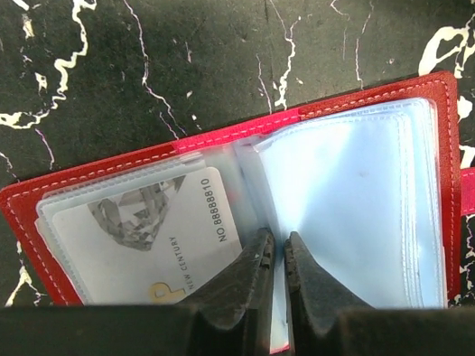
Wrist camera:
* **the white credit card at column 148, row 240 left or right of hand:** left
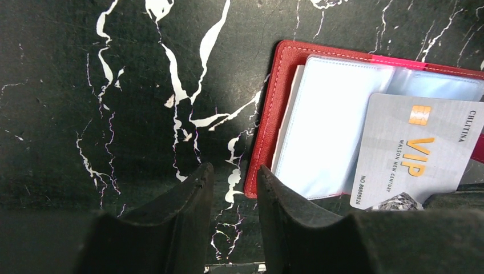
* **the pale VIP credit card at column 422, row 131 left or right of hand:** right
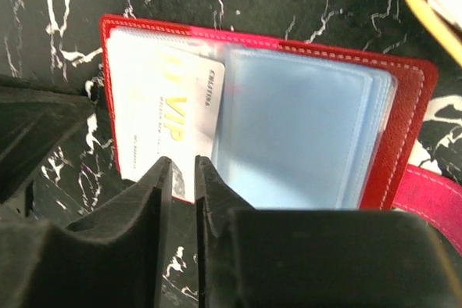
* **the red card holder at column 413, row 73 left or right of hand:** right
